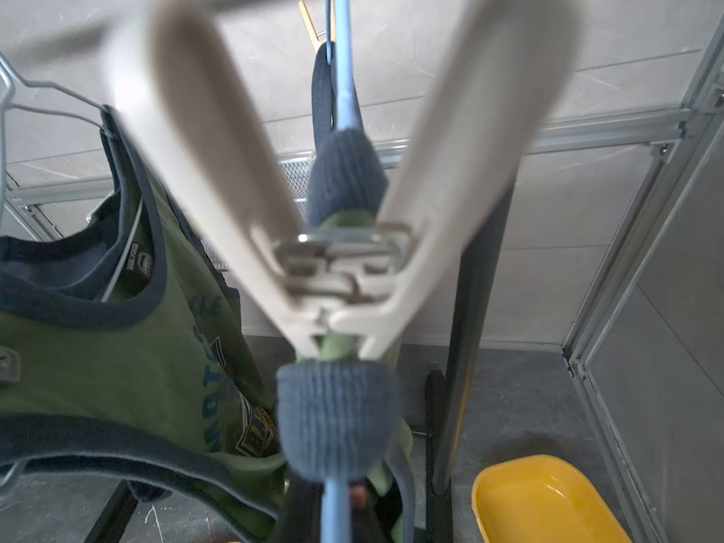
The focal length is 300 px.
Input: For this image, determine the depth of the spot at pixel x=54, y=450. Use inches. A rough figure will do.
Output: About 5in from the camera.
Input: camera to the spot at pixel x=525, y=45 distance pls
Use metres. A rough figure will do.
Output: The camera is 0.04m from the spot at pixel x=525, y=45.
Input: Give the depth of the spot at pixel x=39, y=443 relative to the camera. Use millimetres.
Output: Depth: 118mm.
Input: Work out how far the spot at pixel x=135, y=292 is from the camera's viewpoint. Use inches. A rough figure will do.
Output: Maybe 9in.
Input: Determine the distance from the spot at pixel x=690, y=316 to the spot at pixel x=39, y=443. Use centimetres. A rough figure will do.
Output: roughly 66cm
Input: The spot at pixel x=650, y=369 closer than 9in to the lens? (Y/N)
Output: N
